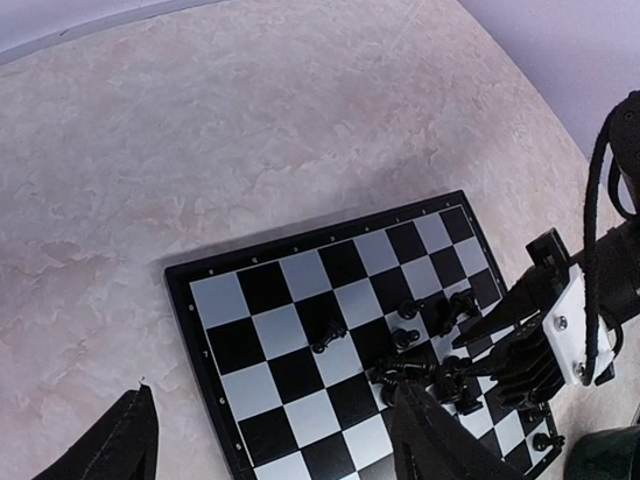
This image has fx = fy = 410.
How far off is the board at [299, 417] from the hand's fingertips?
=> 0.174 meters
